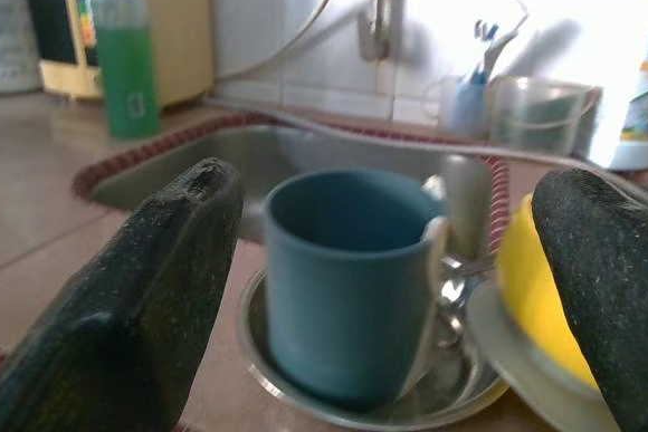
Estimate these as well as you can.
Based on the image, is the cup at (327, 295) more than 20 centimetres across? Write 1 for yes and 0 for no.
0
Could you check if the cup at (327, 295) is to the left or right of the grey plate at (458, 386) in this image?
left
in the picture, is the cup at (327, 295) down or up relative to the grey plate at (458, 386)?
up
